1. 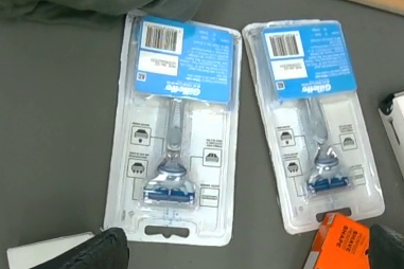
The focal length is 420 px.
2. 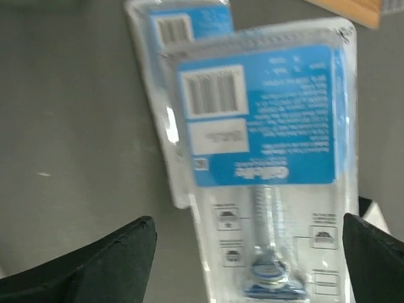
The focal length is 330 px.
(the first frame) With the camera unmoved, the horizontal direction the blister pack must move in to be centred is left.
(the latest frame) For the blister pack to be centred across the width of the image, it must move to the left.
